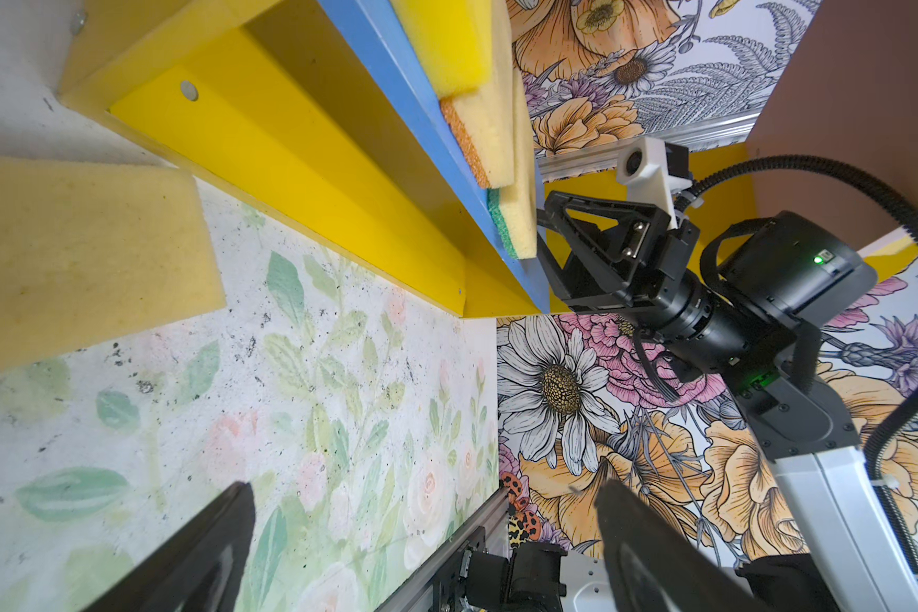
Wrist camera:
> I need to point straight at the pale yellow sponge at (448, 29). How much left/right, how much up/down, in inches? Roughly is fine.
0 right and 5 up
> How much does the wrist need to advance for the fingertips to be even with the pale yellow sponge at (448, 29), in inches? Roughly is fine. Just the number.
4
